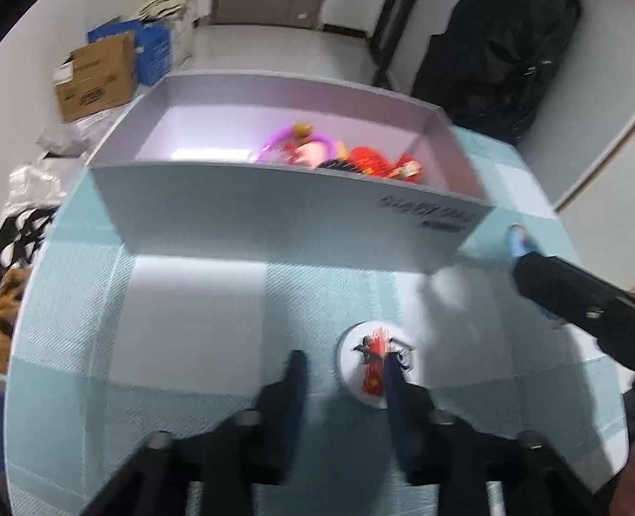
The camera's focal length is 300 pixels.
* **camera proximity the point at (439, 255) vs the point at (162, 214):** point at (162, 214)
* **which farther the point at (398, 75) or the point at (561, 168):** point at (398, 75)
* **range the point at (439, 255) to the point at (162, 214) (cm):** 14.1
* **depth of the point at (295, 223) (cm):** 13.0
